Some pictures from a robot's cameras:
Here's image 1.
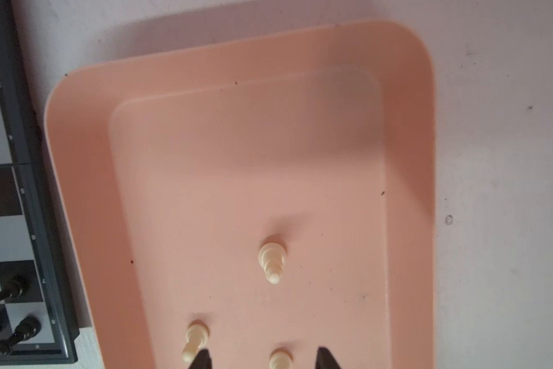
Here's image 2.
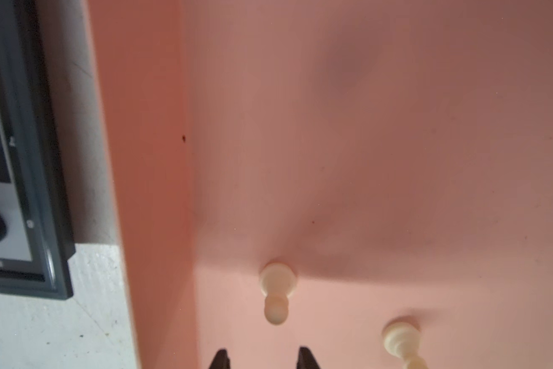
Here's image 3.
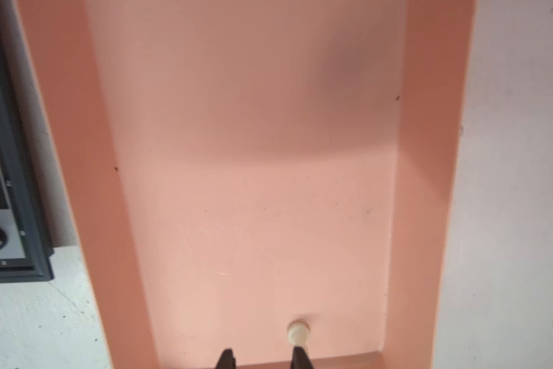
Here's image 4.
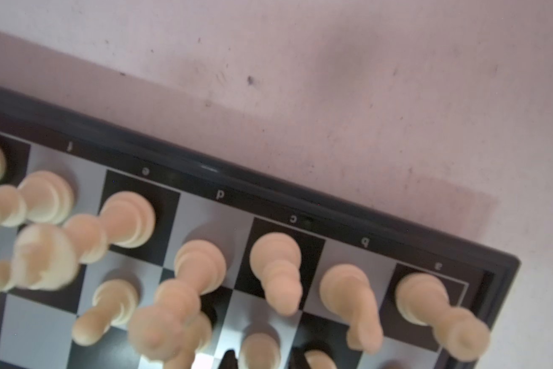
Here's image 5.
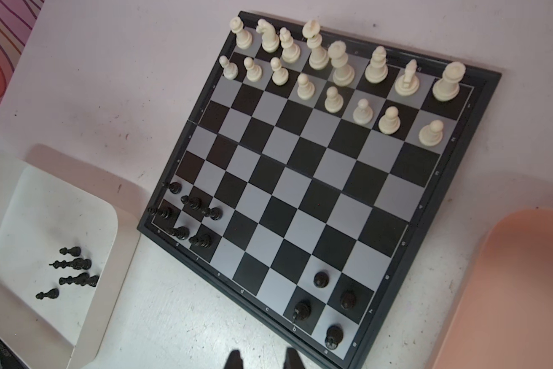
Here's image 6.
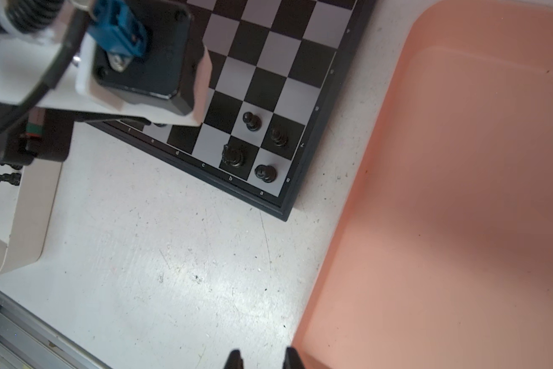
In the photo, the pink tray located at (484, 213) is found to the right of the gripper.
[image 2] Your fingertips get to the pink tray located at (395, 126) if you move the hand five centimetres to the right, seven centimetres up and four centimetres forward.
